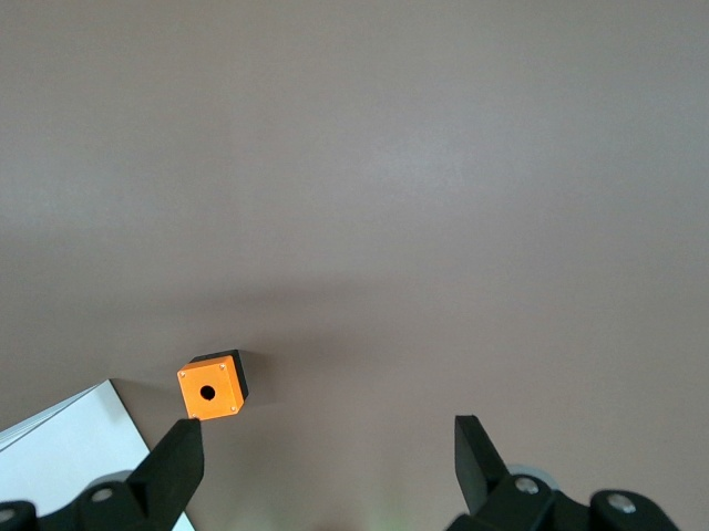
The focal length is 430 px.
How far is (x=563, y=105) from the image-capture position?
605 mm

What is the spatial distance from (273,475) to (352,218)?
433 mm

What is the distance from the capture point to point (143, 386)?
2.198 feet

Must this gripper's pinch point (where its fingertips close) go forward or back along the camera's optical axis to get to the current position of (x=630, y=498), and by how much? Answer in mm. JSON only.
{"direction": "back", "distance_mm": 69}

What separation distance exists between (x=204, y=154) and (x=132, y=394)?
392mm

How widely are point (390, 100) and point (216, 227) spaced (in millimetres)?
313

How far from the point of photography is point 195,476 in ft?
0.47

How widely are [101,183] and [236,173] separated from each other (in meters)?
0.20

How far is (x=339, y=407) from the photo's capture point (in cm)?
67.3

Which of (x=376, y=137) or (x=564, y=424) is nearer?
(x=376, y=137)

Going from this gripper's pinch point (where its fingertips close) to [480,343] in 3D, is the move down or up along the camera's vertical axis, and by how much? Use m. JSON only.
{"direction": "down", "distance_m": 0.057}

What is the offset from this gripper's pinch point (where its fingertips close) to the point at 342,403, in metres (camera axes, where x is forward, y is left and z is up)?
(0.508, 0.011, -0.154)

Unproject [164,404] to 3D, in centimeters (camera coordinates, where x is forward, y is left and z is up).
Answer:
(67.4, 30.4, -21.7)

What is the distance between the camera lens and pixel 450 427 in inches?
26.59

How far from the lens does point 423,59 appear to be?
59.8cm

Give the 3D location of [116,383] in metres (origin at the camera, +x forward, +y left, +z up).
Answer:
(0.669, 0.378, -0.183)

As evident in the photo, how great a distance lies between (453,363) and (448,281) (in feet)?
0.42

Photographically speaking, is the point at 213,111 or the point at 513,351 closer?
the point at 213,111

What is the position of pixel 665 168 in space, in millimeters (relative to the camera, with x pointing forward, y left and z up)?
(615, -447, 143)

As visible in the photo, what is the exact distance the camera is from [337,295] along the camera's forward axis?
648 millimetres

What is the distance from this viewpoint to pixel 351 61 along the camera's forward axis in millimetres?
600

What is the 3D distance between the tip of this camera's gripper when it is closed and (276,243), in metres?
0.50

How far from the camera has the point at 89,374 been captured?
668 millimetres

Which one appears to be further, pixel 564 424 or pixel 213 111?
pixel 564 424

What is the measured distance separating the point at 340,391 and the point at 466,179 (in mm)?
373
